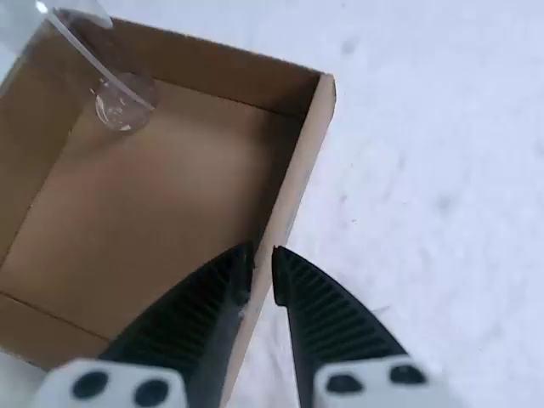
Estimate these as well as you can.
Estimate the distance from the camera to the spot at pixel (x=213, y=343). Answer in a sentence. Measured from the camera, the spot at pixel (x=213, y=343) is 9.4 centimeters away.
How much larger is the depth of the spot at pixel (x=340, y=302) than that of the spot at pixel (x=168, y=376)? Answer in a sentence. The spot at pixel (x=340, y=302) is farther from the camera than the spot at pixel (x=168, y=376) by 3.0 centimeters.
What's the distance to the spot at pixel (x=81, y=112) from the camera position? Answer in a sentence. Judging by eye, the spot at pixel (x=81, y=112) is 26.3 centimeters from the camera.
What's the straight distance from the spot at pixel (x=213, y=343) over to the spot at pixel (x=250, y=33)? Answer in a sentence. From the spot at pixel (x=213, y=343) to the spot at pixel (x=250, y=33) it is 25.5 centimeters.
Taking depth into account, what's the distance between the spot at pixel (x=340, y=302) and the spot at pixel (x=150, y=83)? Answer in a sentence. Between the spot at pixel (x=340, y=302) and the spot at pixel (x=150, y=83), the distance is 21.5 centimeters.
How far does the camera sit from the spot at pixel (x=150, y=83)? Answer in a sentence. The range from the camera to the spot at pixel (x=150, y=83) is 25.8 centimeters.
